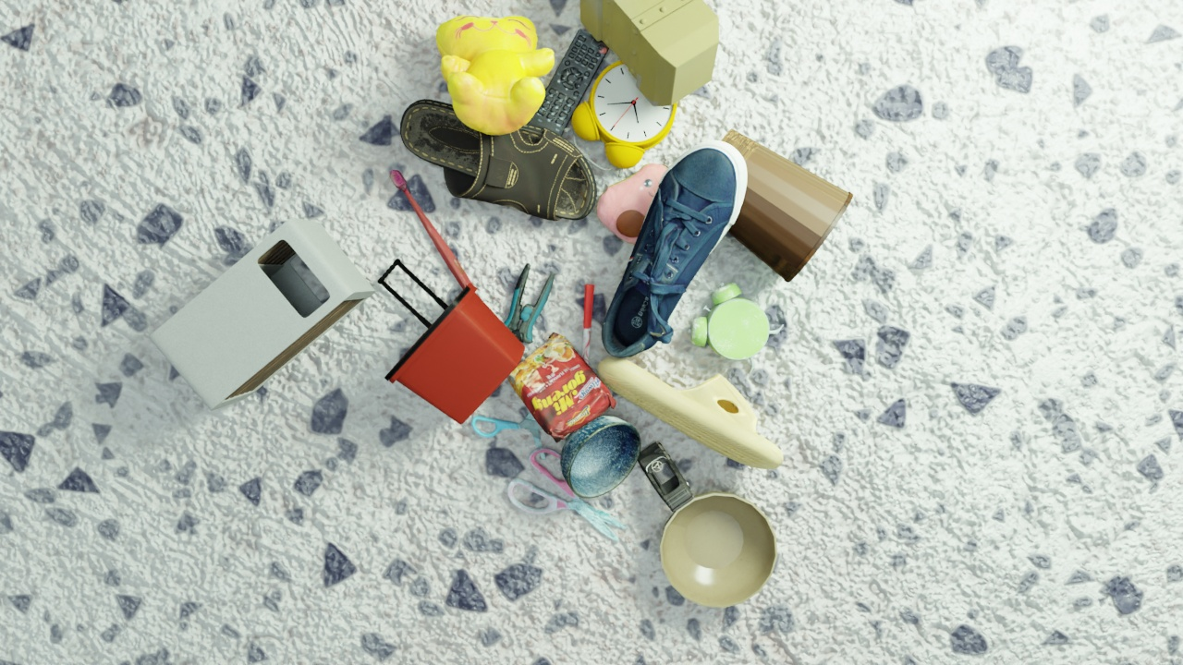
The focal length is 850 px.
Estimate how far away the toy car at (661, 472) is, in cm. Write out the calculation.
Opposite edges: (645, 447), (683, 505)
Real span across the view ≈ 9.1 cm
Span in pixels = √((683 − 645)² + (505 − 447)²) = 69 px
Distance from the camera = focal length × real span ÷ span in pixels = 850 × 9.1 ÷ 69 = 112.1 cm
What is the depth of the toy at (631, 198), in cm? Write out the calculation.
Opposite edges: (657, 163), (623, 240)
Real span across the view ≈ 10.8 cm
Span in pixels = √((657 − 623)² + (240 − 163)²) = 84 px
Distance from the camera = focal length × real span ÷ span in pixels = 850 × 10.8 ÷ 84 = 109.3 cm
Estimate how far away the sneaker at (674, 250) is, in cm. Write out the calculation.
Opposite edges: (728, 143), (619, 357)
Real span across the view ≈ 28.4 cm
Span in pixels = √((728 − 619)² + (357 − 143)²) = 240 px
Distance from the camera = focal length × real span ÷ span in pixels = 850 × 28.4 ÷ 240 = 100.6 cm
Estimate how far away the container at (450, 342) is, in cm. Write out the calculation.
Opposite edges: (378, 281), (517, 365)
Real span across the view ≈ 20.4 cm
Span in pixels = √((517 − 378)² + (365 − 281)²) = 162 px
Distance from the camera = focal length × real span ÷ span in pixels = 850 × 20.4 ÷ 162 = 107.0 cm
